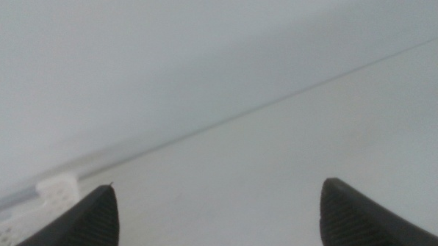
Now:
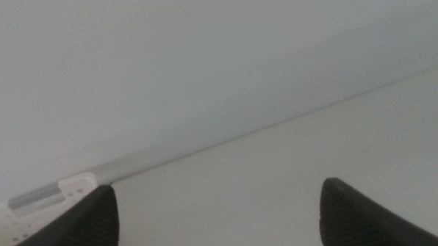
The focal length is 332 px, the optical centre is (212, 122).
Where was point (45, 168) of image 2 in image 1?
[21, 165]
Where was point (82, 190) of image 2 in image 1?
[63, 191]
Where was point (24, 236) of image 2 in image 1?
[3, 240]
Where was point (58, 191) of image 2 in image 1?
[37, 194]
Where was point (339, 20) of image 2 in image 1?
[326, 0]
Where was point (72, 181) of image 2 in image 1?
[50, 183]
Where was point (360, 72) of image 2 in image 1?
[346, 51]
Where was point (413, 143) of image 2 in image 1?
[397, 125]
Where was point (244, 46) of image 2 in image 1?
[228, 30]
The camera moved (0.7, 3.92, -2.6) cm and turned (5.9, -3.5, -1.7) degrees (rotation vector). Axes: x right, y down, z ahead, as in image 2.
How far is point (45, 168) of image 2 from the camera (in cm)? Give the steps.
Match in image 1: (21, 165)
Lens distortion: small
With the camera's turn undone = (21, 165) rotated by (-5.9, 3.5, 1.7) degrees = (42, 193)
Shift in y = 193 - 168 = 25 px
Pixels from centre = 193 - 122 = 71 px
Depth = (focal length * move down - pixels from centre * move ahead) / shift = (332 * 3.92 - 71 * (-2.6)) / 25 = (1301.44 - (-184.6)) / 25 = 1486.04 / 25 = 59.4 cm
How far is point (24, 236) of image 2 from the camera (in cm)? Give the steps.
Match in image 1: (3, 240)
Lens distortion: small
With the camera's turn undone = (3, 240) rotated by (-5.9, 3.5, 1.7) degrees = (19, 269)
Shift in y = 269 - 236 = 33 px
Pixels from centre = 269 - 122 = 147 px
Depth = (focal length * move down - pixels from centre * move ahead) / shift = (332 * 3.92 - 147 * (-2.6)) / 33 = (1301.44 - (-382.2)) / 33 = 1683.64 / 33 = 51.0 cm
